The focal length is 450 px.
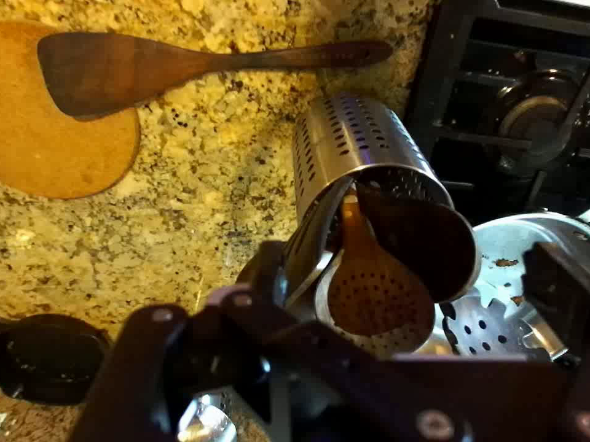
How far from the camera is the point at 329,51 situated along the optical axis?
0.437 m

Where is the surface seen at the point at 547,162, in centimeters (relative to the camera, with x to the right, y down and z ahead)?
(29.6, -6.9, 51.0)

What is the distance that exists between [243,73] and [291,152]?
0.322ft

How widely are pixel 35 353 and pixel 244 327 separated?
63.6 centimetres

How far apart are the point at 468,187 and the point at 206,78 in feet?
1.048

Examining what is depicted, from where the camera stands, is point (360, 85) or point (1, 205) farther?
point (1, 205)

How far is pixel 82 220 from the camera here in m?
0.531

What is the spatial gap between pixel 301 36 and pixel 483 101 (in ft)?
0.664

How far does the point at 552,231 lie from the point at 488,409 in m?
0.509

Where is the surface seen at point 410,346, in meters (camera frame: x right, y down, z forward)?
(0.078, 0.084, 0.298)

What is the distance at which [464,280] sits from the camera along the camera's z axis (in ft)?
1.002

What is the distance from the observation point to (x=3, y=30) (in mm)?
417

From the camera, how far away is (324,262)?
0.311 meters

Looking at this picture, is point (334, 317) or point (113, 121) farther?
point (113, 121)

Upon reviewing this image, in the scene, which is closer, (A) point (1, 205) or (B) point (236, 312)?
(B) point (236, 312)

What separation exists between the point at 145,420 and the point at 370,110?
14.81 inches

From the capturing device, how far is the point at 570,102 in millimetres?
466

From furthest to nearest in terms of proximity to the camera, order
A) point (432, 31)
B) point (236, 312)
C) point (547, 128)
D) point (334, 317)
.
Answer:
point (547, 128) > point (432, 31) > point (334, 317) > point (236, 312)

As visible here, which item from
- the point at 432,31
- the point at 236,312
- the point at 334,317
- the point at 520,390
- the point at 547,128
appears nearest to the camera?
the point at 520,390

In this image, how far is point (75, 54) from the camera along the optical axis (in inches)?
16.33

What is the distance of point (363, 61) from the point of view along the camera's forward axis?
44.2 centimetres

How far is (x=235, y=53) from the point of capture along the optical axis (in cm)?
43.9

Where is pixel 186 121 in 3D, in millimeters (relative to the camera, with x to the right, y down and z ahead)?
(-111, -103, 474)
